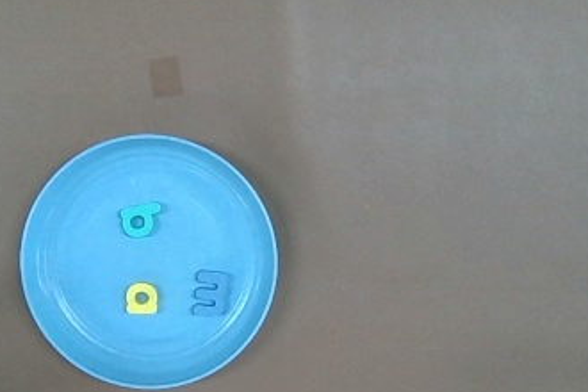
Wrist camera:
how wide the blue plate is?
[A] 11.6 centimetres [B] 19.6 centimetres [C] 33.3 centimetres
[B] 19.6 centimetres
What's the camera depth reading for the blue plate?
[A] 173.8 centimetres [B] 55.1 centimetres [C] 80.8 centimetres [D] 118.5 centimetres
[B] 55.1 centimetres
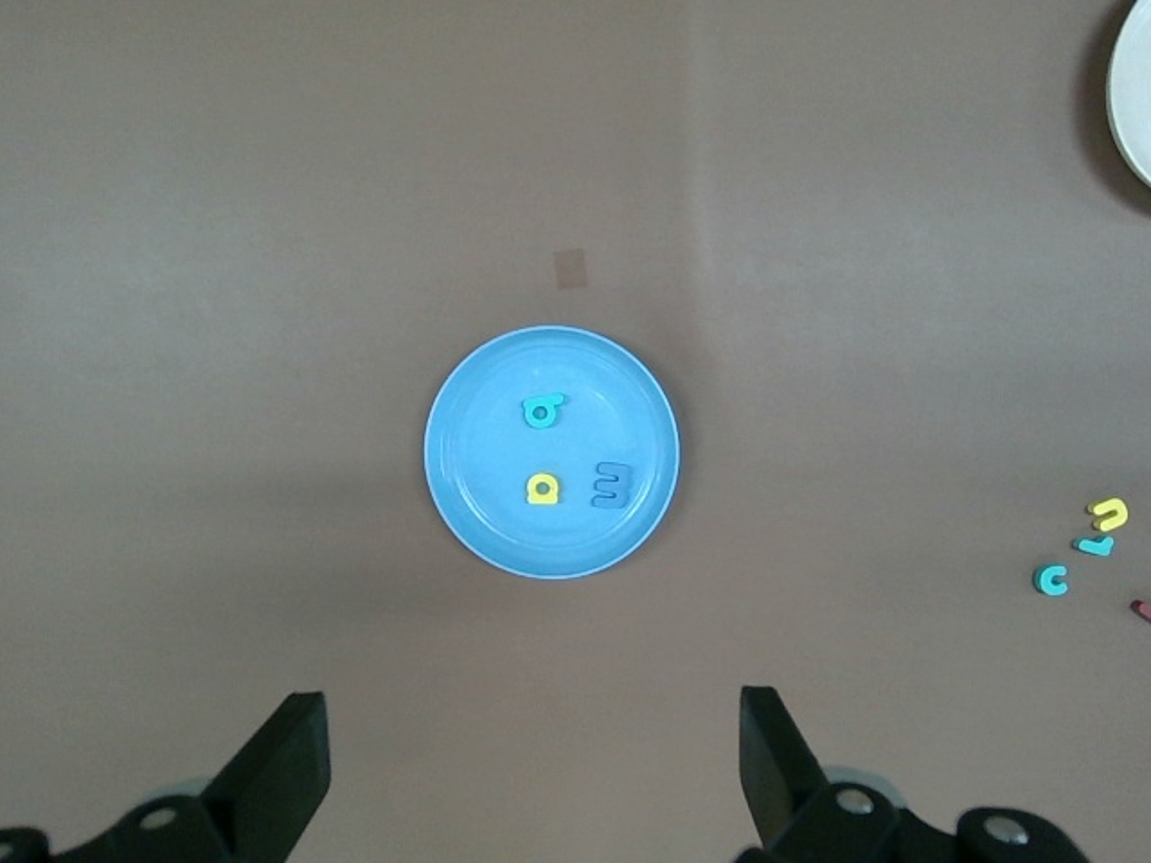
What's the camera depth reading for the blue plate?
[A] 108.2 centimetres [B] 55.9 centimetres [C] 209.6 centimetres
[B] 55.9 centimetres
